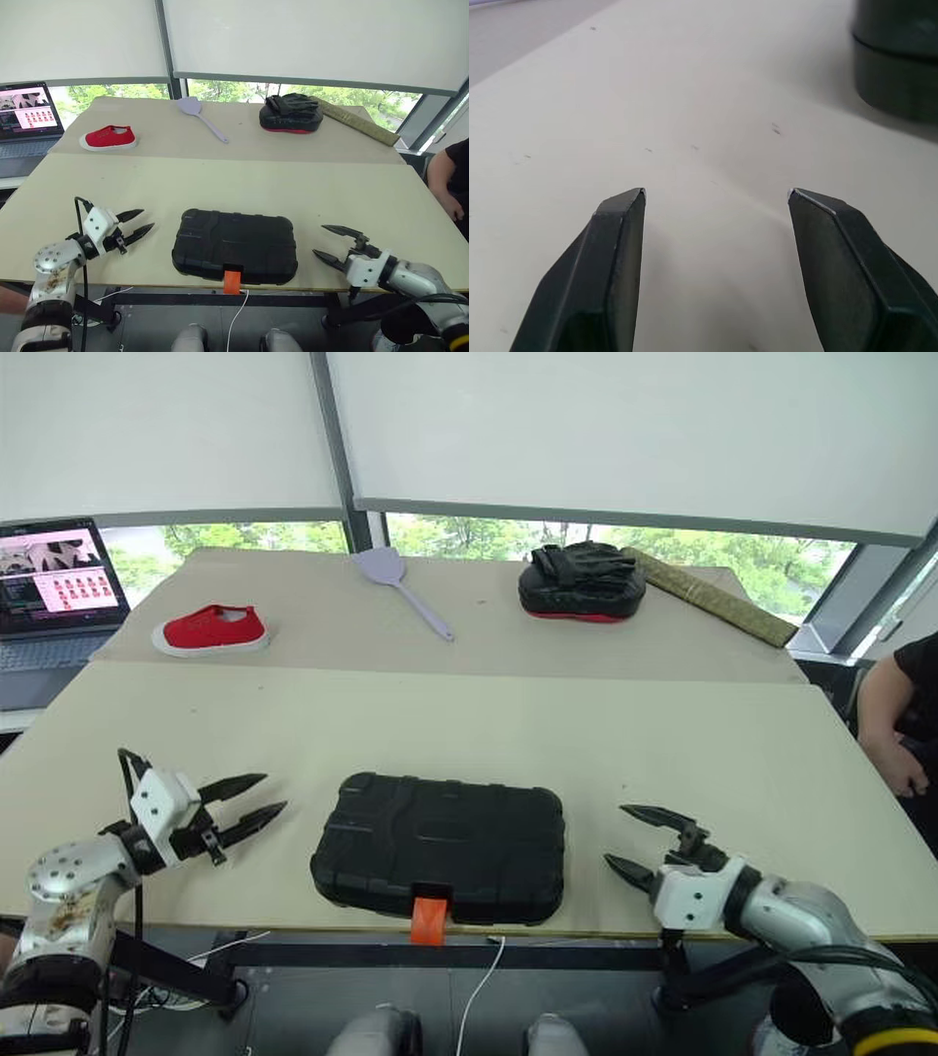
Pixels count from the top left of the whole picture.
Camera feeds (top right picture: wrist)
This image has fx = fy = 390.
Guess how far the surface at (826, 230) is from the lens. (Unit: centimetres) I'd estimate 7.8 centimetres.
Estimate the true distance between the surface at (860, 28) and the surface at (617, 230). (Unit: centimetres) It's about 12.7 centimetres.
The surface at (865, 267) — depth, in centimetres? Its depth is about 6.6 centimetres.
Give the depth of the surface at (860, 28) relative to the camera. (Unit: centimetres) Its depth is about 14.9 centimetres.
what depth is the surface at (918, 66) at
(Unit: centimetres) Approximately 13.8 centimetres.
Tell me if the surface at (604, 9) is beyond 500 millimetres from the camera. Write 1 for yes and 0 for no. 0
